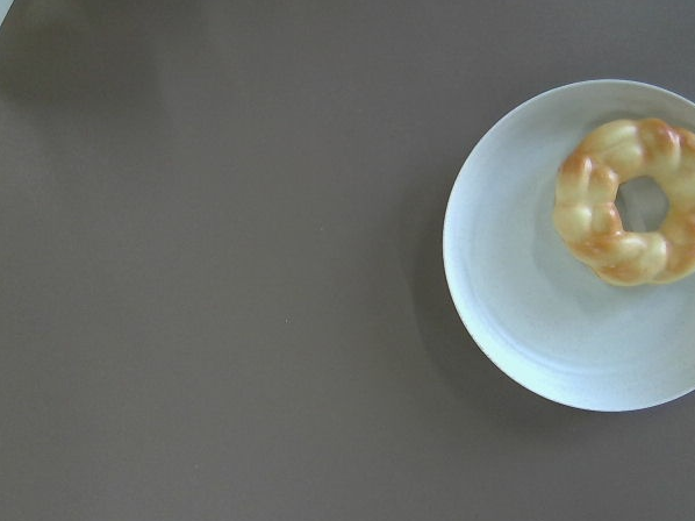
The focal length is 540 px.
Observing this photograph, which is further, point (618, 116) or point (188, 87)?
point (188, 87)

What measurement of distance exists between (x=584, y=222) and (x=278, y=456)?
240 mm

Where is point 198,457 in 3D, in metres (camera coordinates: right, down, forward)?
(-0.098, 0.129, 0.352)

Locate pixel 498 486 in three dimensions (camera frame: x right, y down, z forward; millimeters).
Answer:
(96, 144, 342)

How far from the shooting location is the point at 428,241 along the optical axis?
353 millimetres

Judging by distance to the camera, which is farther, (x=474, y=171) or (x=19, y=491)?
(x=19, y=491)

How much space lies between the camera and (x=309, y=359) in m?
0.352

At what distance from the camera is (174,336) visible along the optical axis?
356 mm

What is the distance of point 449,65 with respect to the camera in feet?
1.173

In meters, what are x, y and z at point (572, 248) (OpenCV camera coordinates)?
(0.136, -0.007, 0.326)

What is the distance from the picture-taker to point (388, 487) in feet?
1.131

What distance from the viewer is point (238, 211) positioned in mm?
359

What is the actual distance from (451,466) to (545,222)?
0.167 m

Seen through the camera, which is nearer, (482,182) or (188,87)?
(482,182)

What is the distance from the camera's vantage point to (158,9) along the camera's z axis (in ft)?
1.208

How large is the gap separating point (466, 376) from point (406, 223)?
106 mm

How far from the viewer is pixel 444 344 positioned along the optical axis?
34.9cm

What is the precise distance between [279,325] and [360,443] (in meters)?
0.093

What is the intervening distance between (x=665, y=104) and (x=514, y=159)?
94 millimetres

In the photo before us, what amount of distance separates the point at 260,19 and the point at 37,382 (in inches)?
11.18

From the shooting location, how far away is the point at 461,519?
34.1cm
